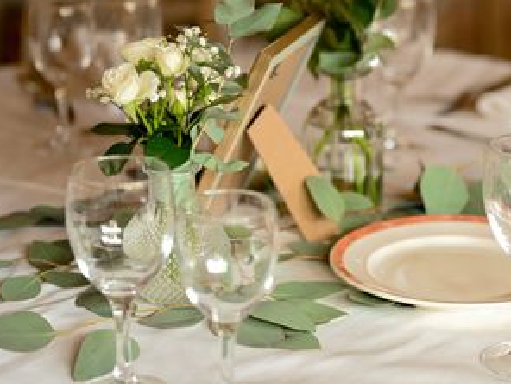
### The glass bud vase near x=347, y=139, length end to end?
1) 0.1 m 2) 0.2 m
1

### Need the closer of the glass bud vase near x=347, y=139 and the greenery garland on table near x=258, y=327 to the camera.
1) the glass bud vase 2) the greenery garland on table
2

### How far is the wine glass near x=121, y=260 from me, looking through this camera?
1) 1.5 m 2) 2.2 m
1

